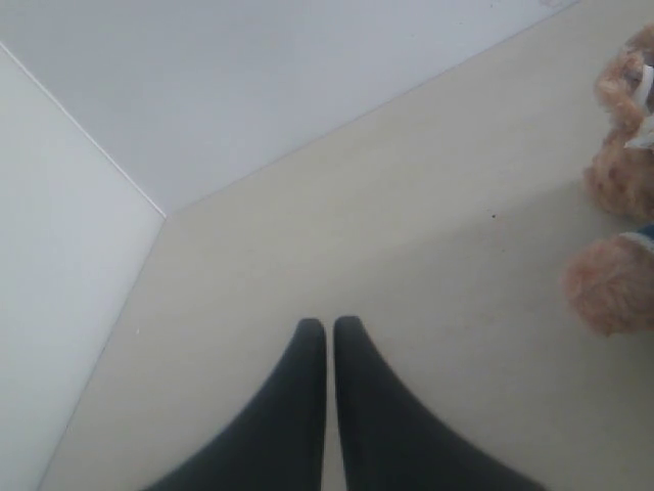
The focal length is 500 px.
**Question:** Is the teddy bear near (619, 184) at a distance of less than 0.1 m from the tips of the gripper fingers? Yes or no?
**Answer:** No.

